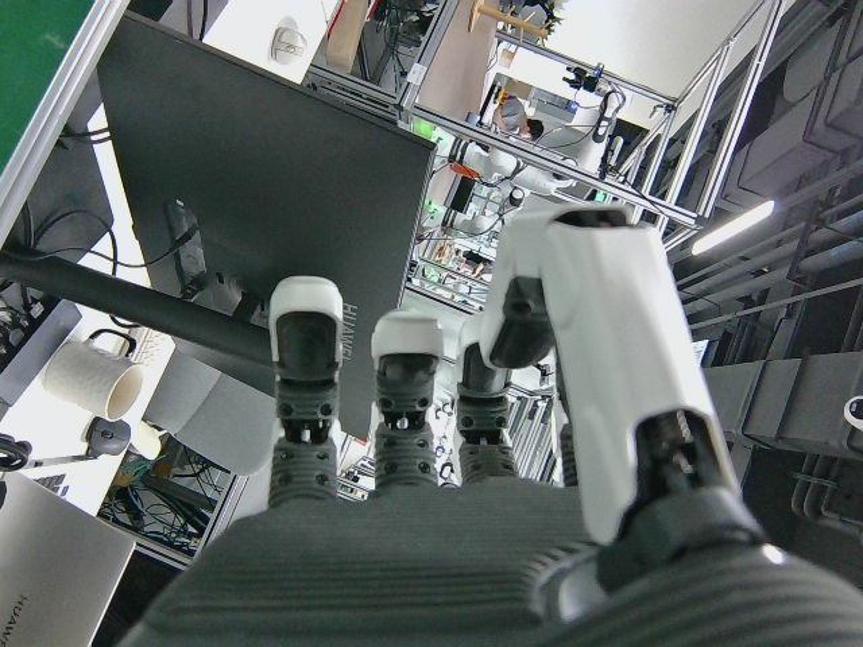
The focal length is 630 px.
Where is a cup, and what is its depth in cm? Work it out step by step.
Position in the image: (85, 376)
Edges: (59, 349), (140, 389)
Span in pixels = sqrt((140 - 59)^2 + (389 - 349)^2) = 90 px
Real span ≈ 11.8 cm
Depth = focal length * real span / span in pixels = 630 * 11.8 / 90 = 82.6 cm
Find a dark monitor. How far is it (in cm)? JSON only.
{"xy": [294, 182], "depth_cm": 55.6}
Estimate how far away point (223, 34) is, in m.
0.903
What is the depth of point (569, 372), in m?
0.111
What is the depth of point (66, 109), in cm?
27.9
